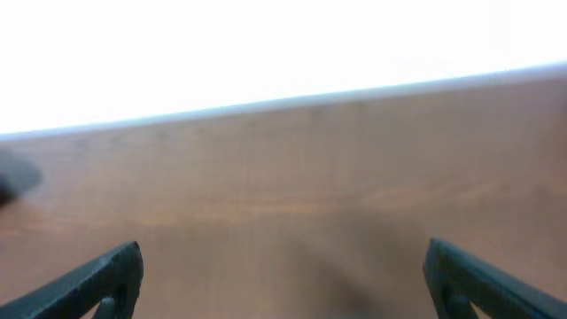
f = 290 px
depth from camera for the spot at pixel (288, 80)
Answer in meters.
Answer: 0.614 m
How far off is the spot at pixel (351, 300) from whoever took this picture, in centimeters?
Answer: 29.6 cm
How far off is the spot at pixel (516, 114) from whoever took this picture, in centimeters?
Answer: 50.7 cm
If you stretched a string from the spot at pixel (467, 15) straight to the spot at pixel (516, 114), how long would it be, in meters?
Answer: 0.204 m
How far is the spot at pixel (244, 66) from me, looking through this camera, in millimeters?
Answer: 599 mm
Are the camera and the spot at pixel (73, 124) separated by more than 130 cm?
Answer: Nope
